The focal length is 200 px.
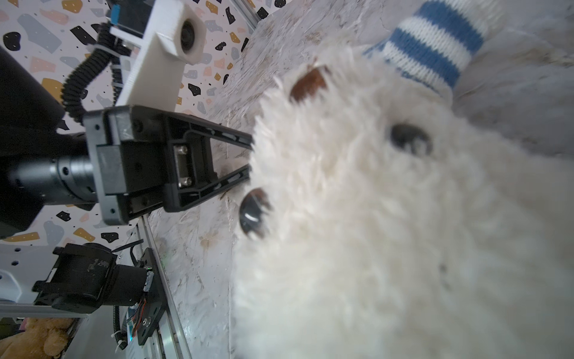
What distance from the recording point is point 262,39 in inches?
23.30

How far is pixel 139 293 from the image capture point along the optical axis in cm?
37.4

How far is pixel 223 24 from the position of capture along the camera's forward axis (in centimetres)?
68.8

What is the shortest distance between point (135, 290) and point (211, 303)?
0.203m

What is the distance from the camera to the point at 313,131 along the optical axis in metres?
0.064

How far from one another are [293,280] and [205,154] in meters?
0.123

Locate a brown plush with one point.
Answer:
(33, 339)

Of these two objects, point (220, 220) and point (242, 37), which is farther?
point (242, 37)

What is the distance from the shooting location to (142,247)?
1.726ft

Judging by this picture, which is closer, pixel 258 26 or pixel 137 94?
pixel 137 94

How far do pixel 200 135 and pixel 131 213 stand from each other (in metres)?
0.066

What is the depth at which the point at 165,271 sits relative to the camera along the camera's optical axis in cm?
39.2

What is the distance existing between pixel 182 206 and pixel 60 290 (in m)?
0.312

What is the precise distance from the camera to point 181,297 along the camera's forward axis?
0.321 m

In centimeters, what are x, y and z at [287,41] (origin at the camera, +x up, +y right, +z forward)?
(29.5, 1.1, 47.1)

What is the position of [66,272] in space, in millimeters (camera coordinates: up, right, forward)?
(-133, -321, 300)

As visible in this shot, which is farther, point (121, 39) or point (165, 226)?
point (165, 226)

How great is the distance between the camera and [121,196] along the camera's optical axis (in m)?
0.120
